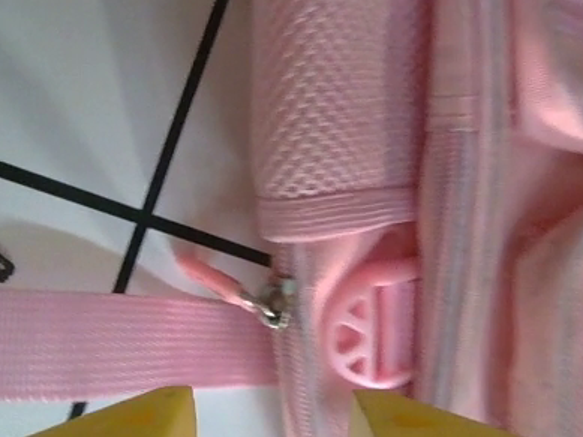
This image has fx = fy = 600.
> Swiping the loose pink strap near 56,340 toward the gripper: right or left, from the camera's view?
right
> A tight bounding box around the round pink buckle near 361,329 must grow to also include the loose pink strap near 56,340. Which side edge has to be pushed outward, the right or left one?
left
